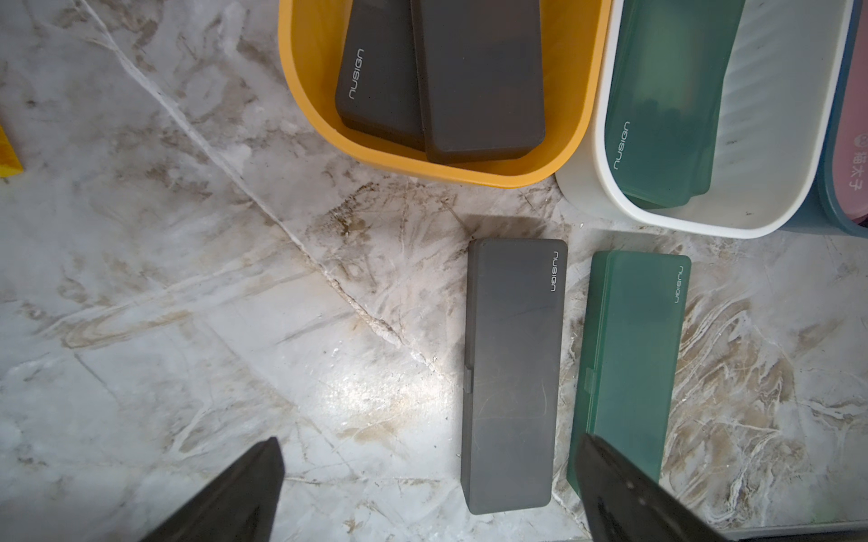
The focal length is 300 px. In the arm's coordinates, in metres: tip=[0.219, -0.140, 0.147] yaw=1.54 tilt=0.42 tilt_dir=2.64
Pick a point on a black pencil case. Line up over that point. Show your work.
Black pencil case: at (511, 376)
Going straight down, the gripper lands at: (393, 335)
Error right in the picture ≈ 0.083 m
Error up in the picture ≈ -0.024 m
Picture right, in the arm's axes = (cos(yaw), sin(yaw)) = (cos(1.54), sin(1.54)) = (0.031, 1.000)
Picture up, in the arm's axes = (-sin(yaw), cos(yaw)) = (-1.000, 0.031)
Move = error right * picture right + error up * picture up = 0.083 * (0.031, 1.000) + (-0.024) * (-1.000, 0.031) = (0.027, 0.082) m
New position = tip + move = (0.219, -0.140) + (0.027, 0.082) = (0.246, -0.058) m
Distance to move = sqrt(0.027^2 + 0.082^2) = 0.086 m
Lined up before the move (within 0.02 m)? 0.086 >= 0.02, so no
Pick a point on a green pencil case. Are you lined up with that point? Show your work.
Green pencil case: at (629, 366)
Going straight down, the gripper lands at: (393, 335)
Error right in the picture ≈ 0.180 m
Error up in the picture ≈ -0.024 m
Picture right, in the arm's axes = (cos(yaw), sin(yaw)) = (cos(1.54), sin(1.54)) = (0.031, 1.000)
Picture up, in the arm's axes = (-sin(yaw), cos(yaw)) = (-1.000, 0.031)
Move = error right * picture right + error up * picture up = 0.180 * (0.031, 1.000) + (-0.024) * (-1.000, 0.031) = (0.030, 0.179) m
New position = tip + move = (0.219, -0.140) + (0.030, 0.179) = (0.249, 0.039) m
Distance to move = sqrt(0.030^2 + 0.179^2) = 0.181 m
Lined up (within 0.02 m)? 0.181 >= 0.02, so no
